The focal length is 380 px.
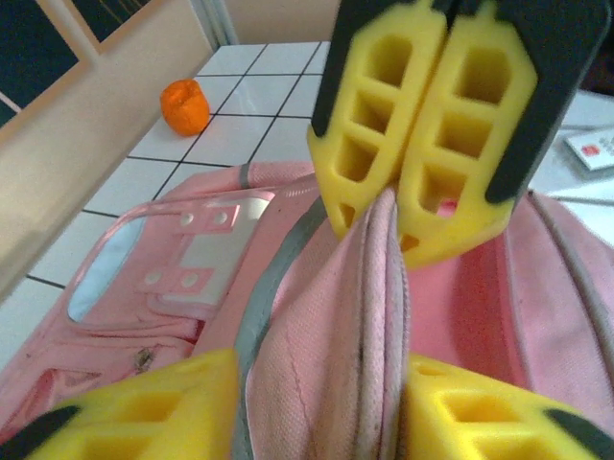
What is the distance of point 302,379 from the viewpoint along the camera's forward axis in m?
0.082

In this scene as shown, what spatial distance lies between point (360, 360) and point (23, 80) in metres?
0.542

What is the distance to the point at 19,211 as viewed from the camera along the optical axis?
44.7cm

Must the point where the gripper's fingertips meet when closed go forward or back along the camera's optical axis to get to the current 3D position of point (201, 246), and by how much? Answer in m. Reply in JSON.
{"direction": "forward", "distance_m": 0.195}

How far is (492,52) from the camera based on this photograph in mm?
76

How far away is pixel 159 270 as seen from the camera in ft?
0.943

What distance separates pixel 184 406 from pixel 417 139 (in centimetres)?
7.3

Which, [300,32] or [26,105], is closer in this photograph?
[26,105]

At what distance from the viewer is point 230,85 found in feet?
1.947

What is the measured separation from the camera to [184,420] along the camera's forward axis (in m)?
0.061

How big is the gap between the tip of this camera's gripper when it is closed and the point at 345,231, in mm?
36

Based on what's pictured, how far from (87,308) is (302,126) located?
1.057 feet

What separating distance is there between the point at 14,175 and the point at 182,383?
1.621 feet

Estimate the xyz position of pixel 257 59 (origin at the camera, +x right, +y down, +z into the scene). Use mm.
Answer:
(-79, -285, 625)

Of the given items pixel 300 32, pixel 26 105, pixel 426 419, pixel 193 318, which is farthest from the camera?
pixel 300 32

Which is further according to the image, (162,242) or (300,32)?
(300,32)

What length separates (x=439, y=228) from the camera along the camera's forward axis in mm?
88

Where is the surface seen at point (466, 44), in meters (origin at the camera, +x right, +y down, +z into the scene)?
(0.033, -0.039, 0.078)

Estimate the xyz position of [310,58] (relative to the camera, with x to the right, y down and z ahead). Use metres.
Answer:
(0.008, -0.270, 0.588)

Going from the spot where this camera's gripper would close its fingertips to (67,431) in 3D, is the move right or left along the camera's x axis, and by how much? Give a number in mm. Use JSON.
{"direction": "left", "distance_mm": 38}

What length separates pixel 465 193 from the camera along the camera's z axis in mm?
84

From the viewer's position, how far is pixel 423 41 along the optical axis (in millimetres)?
82

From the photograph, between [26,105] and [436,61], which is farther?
[26,105]

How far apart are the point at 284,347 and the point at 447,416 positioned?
0.124ft

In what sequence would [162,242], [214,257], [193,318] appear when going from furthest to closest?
[162,242], [214,257], [193,318]

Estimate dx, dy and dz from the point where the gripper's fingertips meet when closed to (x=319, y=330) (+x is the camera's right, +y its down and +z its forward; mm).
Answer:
(2, -12, -9)

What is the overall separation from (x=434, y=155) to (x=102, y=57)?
22.96 inches
